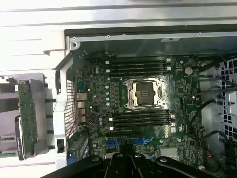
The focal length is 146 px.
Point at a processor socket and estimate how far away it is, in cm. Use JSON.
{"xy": [142, 93], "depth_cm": 35.8}
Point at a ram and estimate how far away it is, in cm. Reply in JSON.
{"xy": [7, 139], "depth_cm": 34.3}
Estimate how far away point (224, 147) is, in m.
0.359
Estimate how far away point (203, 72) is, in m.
0.372
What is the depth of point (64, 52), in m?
0.212
